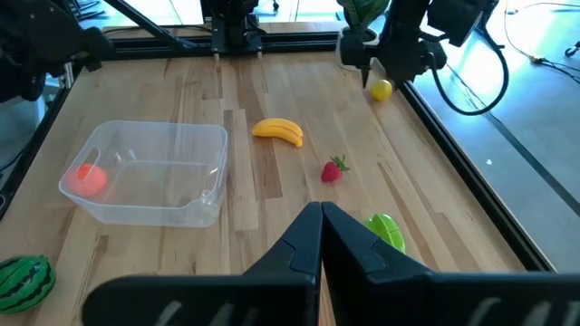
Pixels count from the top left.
If someone said the camera shows the banana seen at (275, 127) on the gripper's right, would you disagree or agree?
A. agree B. disagree
Answer:
B
If the wrist camera were rolled a full turn about its viewing axis before the shot, which side of the strawberry seen at (333, 170) would the striped green watermelon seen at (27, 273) appear on, left or right?
A. right B. left
Answer:
B
Which of the banana or the striped green watermelon could the wrist camera touch with a longer straight move?
A. the striped green watermelon B. the banana
Answer:
B
If the gripper's shell got scuffed by the strawberry seen at (333, 170), which side, left or right in the camera's view, would the scuff least likely be on?
A. right B. left
Answer:
B
An arrow drawn on the photo from the striped green watermelon to the banana points which way horizontally, left or right?
A. right B. left
Answer:
A
